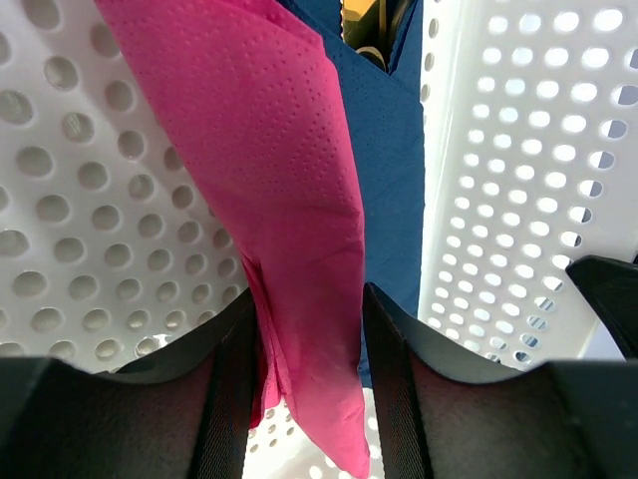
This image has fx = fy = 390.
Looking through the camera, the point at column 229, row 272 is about 5.5 inches away.
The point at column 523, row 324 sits 7.7 inches from the camera.
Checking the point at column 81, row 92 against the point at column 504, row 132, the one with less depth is the point at column 81, row 92.
